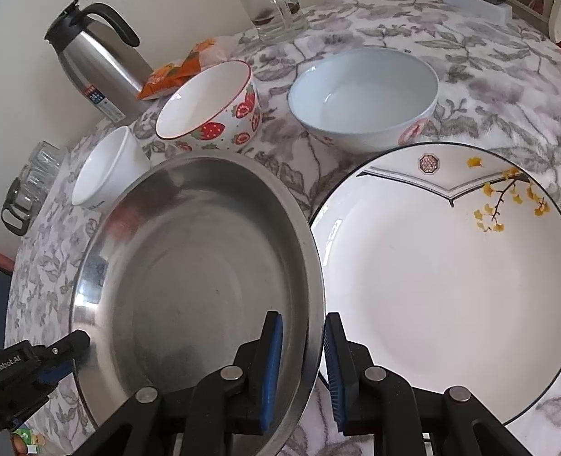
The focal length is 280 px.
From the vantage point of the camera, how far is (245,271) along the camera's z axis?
168 millimetres

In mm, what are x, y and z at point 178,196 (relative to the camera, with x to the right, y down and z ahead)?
(-80, -25, 209)

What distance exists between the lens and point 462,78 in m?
0.209

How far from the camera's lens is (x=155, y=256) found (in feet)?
0.669

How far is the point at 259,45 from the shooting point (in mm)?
380

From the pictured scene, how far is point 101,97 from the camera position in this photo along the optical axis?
1.247ft

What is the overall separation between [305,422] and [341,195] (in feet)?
0.492

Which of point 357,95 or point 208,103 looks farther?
point 208,103

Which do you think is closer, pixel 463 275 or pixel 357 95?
pixel 463 275

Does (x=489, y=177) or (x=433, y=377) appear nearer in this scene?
(x=433, y=377)

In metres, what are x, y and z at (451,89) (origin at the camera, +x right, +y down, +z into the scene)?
(0.161, -0.137, 0.209)

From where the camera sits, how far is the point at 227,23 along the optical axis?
1.477 feet

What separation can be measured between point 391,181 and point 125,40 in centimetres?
44.5

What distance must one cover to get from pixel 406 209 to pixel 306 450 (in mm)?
177

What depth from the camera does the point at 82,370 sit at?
0.158 meters

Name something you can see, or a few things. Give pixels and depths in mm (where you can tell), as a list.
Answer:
- steel thermos jug (98, 58): 333 mm
- small white bowl (108, 166)
- orange snack packet (176, 76): 384 mm
- pale blue bowl (363, 98): 212 mm
- strawberry bowl (212, 107)
- steel plate (202, 271): 181 mm

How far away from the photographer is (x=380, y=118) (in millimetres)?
202

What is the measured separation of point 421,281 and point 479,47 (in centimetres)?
30.3
